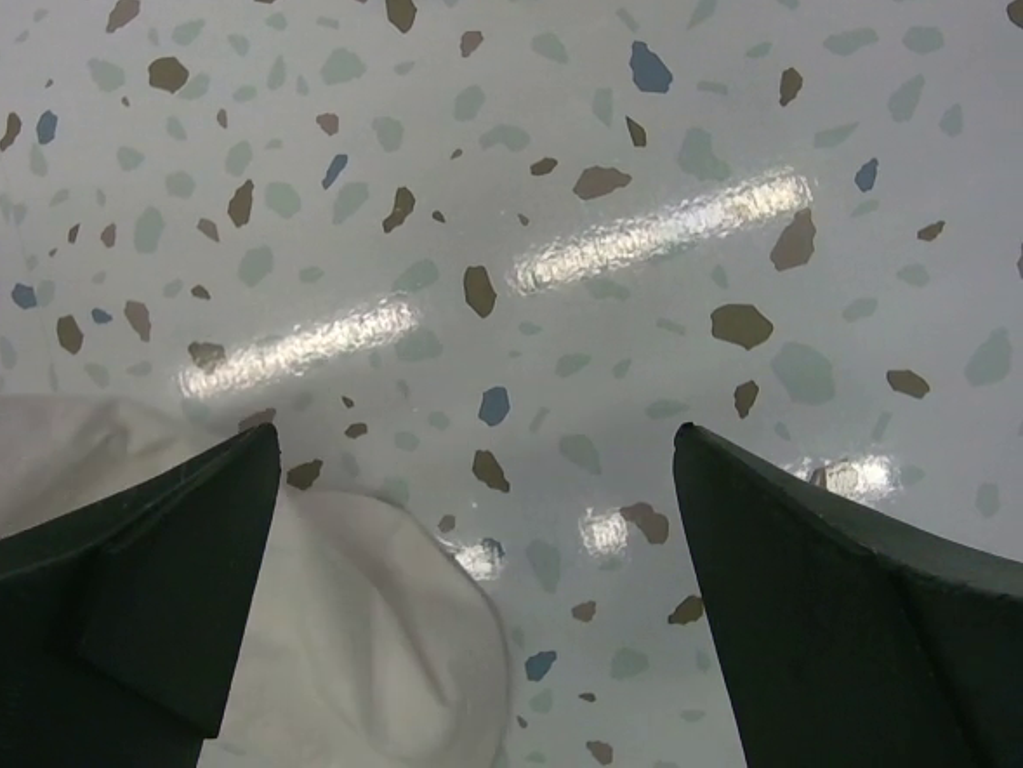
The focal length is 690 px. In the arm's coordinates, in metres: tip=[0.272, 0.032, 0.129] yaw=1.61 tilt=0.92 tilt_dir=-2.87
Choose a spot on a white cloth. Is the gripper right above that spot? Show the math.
White cloth: at (372, 655)
Spot straight below the gripper: (564, 413)
Gap right in the picture ≈ -0.081 m
Gap up in the picture ≈ -0.103 m
Picture right, in the arm's axes = (cos(yaw), sin(yaw)) = (cos(1.61), sin(1.61)) = (-0.039, 0.999)
Picture up, in the arm's axes = (-sin(yaw), cos(yaw)) = (-0.999, -0.039)
Move = gap right × picture right + gap up × picture up = -0.081 × (-0.039, 0.999) + (-0.103) × (-0.999, -0.039) = (0.106, -0.077) m
New position = tip + move = (0.272, 0.032) + (0.106, -0.077) = (0.378, -0.045) m
Length of the move = √(0.106² + (-0.077)²) = 0.131 m
Lined up (within 0.02 m)? 0.131 ≥ 0.02, so no
